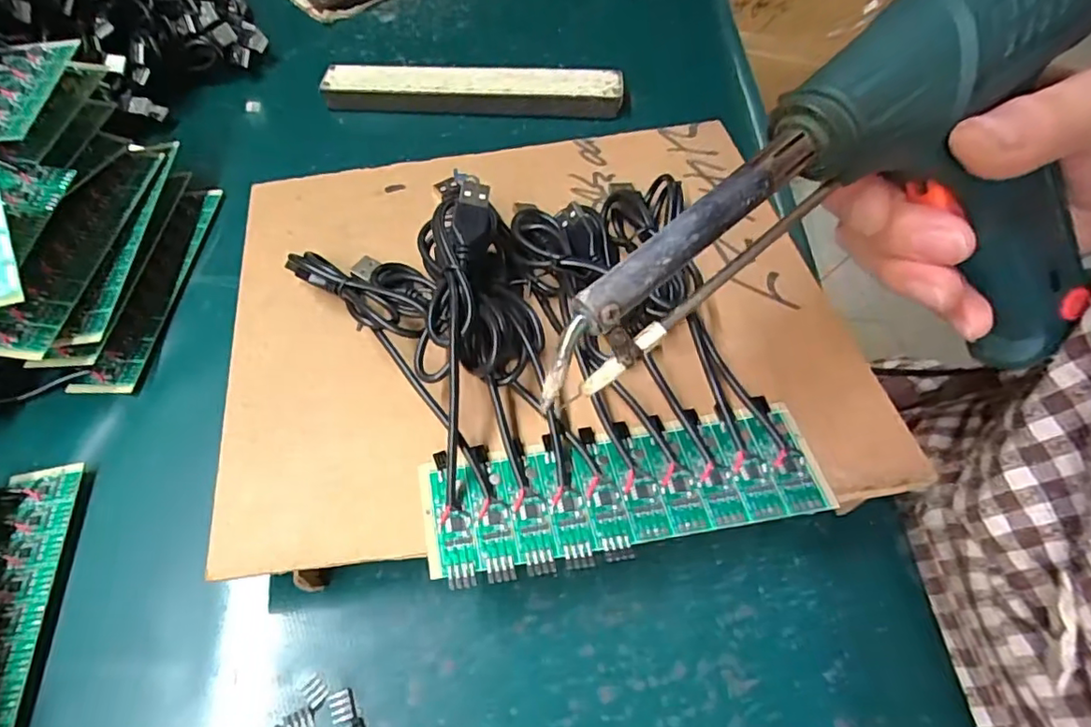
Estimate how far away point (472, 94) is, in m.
0.38
